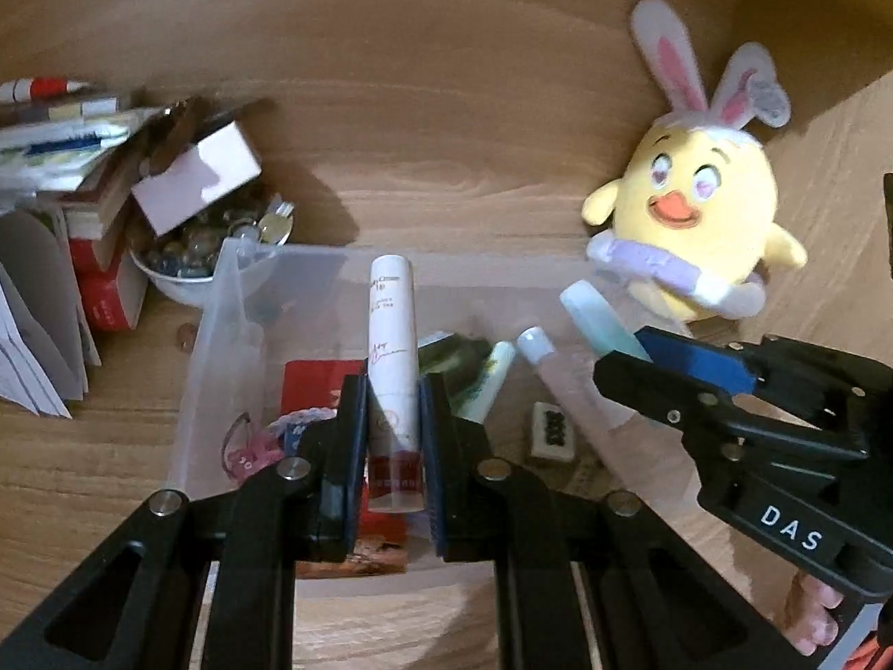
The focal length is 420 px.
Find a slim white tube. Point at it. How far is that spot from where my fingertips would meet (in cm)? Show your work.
Where the fingertips would meet: pixel (394, 391), depth ≈ 13.1 cm
Slim white tube: pixel (394, 350), depth ≈ 12.3 cm
Forward = object depth − fingertip depth = 12.3 − 13.1 = -0.8 cm
Right of the fingertips ≈ 0.0 cm
Down from the fingertips ≈ -1.4 cm
Total distance = √(forward² + right² + down²) = √((-0.8)² + 0.0² + (-1.4)²) = 1.6 cm
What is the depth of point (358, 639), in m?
0.133
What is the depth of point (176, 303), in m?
0.264
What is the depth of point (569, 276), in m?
0.245
